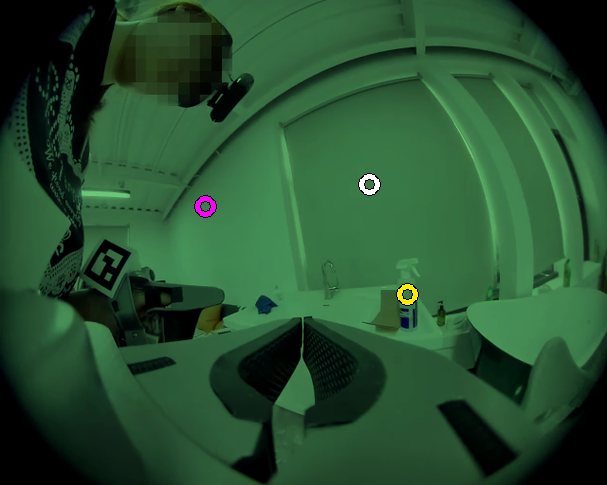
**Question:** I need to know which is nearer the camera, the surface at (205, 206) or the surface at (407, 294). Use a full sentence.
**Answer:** Depth-wise, of the surface at (205, 206) and the surface at (407, 294), the nearer is the surface at (407, 294).

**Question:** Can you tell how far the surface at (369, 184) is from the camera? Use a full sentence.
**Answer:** The range from the camera to the surface at (369, 184) is 0.99 m.

